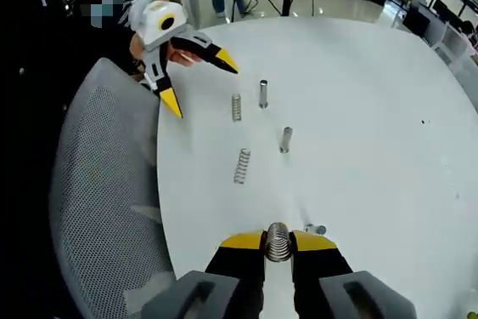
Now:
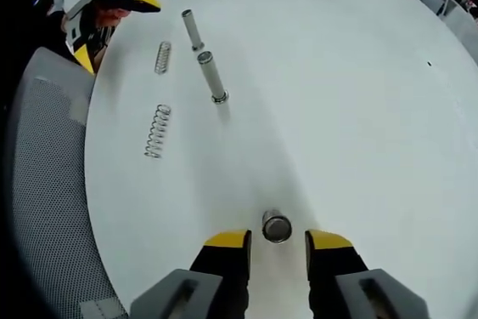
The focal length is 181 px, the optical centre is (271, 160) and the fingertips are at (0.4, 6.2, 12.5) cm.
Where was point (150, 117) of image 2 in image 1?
[233, 156]
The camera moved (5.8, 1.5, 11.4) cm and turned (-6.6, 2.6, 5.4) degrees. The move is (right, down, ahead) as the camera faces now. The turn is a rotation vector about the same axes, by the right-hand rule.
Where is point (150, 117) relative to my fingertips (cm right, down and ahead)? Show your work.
Same point in image 1: (233, 156)
Lens distortion: too large to triangulate
Depth by eye ≈ 16.1 cm
Right of the camera ≈ -13.1 cm
Down from the camera ≈ -4.6 cm
Offset = (right, down, depth) - fingertips = (-13.1, -4.6, 16.1) - (0.4, 6.2, 12.5) = (-13.5, -10.8, 3.6) cm
Between the fingers? no
